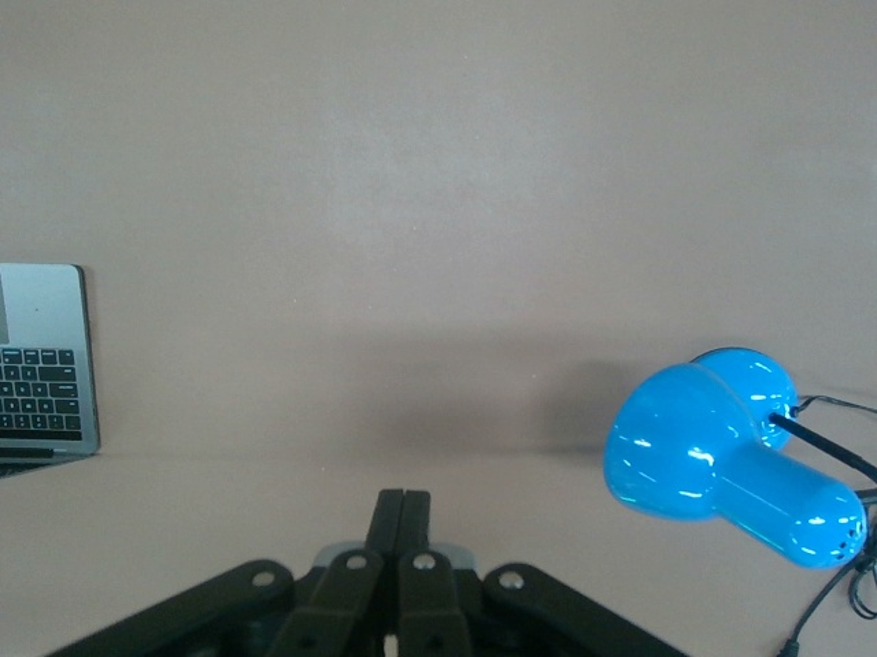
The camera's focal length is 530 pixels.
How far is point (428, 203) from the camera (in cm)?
54.6
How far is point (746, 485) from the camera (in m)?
0.32
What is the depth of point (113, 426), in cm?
59.0
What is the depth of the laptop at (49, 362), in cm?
59.6
